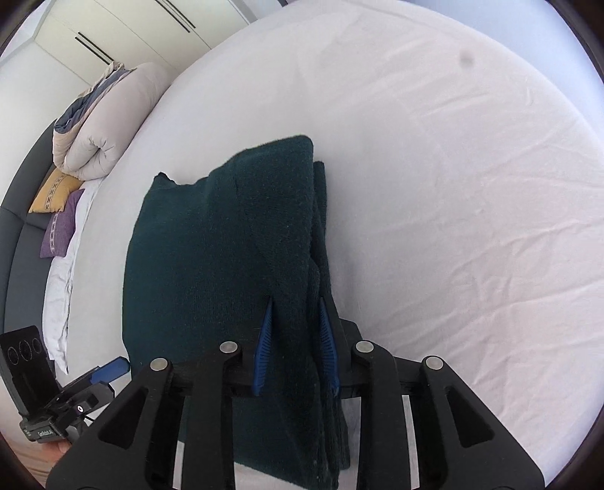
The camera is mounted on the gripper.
Seen from the camera, point 407,350 lies at a depth of 13.3 cm.
Seen from the camera, point 426,247 lies at a depth of 15.0 cm.
Seen from the camera, point 246,127 lies at a depth of 32.9 cm.
Seen from the camera, point 298,51 lies at a depth of 36.8 cm.
Seen from the camera, point 244,354 lies at a depth of 8.0 cm.
Seen from the camera, point 381,60 lies at a depth of 23.7 cm.
The distance between the lens and point 369,121 is 21.3 cm.
Taking depth into account, point 246,127 and point 298,51 are 24.4 cm apart.
